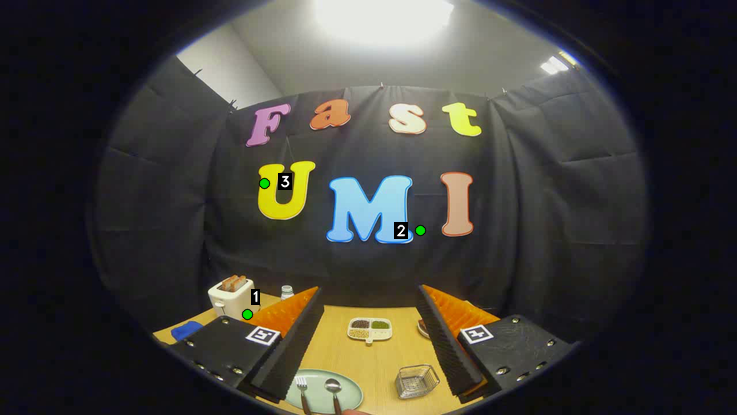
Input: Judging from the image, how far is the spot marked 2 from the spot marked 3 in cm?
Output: about 77.2 cm
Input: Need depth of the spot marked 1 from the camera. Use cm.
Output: about 49.4 cm
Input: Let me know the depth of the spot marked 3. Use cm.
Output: about 80.9 cm
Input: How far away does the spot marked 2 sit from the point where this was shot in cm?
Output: about 76.2 cm
